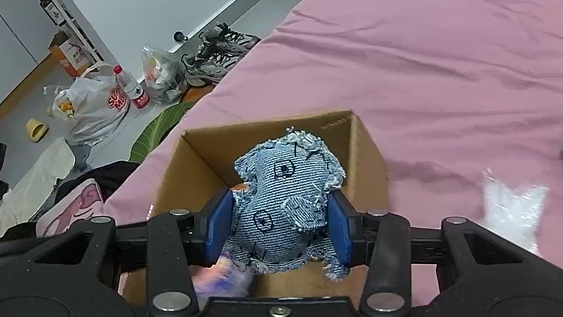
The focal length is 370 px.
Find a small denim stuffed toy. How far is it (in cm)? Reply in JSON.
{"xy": [278, 224], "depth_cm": 13.1}
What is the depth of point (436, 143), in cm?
30.6
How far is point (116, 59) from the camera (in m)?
1.271
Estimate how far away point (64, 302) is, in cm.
5.0
